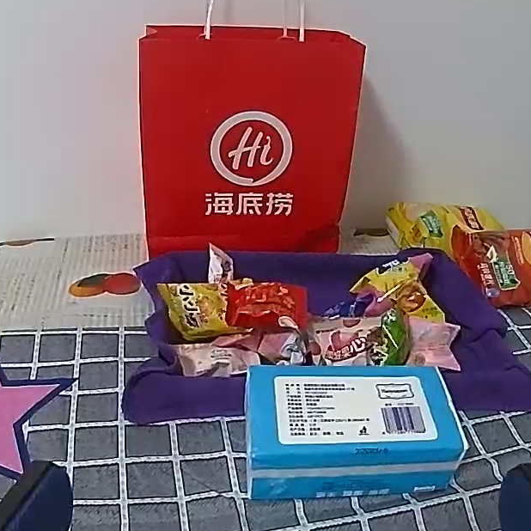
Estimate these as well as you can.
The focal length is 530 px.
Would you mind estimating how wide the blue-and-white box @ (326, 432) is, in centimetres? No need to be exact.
Just about 10 centimetres.

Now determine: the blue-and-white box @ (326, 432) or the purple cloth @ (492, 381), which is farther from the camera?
The purple cloth is the farther one.

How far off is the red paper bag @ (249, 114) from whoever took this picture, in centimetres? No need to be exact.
Estimated at 50 centimetres.

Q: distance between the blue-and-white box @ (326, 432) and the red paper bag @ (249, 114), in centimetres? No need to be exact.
Around 32 centimetres.

